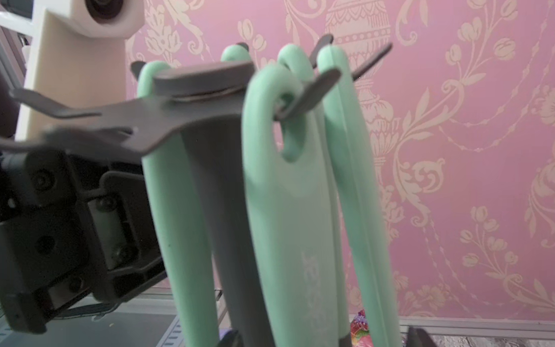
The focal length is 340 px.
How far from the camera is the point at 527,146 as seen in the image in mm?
380

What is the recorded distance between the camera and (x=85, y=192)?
0.145 meters

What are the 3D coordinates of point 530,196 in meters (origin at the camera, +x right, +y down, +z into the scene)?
(0.330, 0.028, 0.404)

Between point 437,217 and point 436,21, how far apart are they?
0.247 meters

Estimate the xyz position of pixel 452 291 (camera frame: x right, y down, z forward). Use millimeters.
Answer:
(274, 170, 505)

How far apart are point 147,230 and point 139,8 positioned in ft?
0.305

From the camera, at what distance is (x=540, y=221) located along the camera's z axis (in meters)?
0.413

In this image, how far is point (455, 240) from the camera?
46.7 centimetres

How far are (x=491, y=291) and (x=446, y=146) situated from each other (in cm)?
23.3

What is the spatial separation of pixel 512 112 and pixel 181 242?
1.350 feet

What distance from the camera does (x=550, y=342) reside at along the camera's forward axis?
401mm

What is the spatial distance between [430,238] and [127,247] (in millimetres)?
440

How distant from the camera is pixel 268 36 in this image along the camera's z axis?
440 millimetres

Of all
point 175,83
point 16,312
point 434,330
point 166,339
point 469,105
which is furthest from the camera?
point 166,339

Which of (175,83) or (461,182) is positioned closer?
(175,83)

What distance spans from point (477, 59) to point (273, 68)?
389mm

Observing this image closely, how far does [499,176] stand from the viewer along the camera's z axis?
40.7cm

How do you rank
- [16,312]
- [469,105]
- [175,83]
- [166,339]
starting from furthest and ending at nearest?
[166,339] > [469,105] > [16,312] > [175,83]

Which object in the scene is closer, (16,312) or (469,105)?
(16,312)

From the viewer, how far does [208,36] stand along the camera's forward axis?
1.541ft

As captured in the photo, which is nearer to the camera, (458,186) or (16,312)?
(16,312)

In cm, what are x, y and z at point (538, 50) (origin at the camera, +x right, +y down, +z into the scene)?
(29.0, -12.7, 33.6)

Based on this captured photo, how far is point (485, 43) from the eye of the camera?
352 millimetres
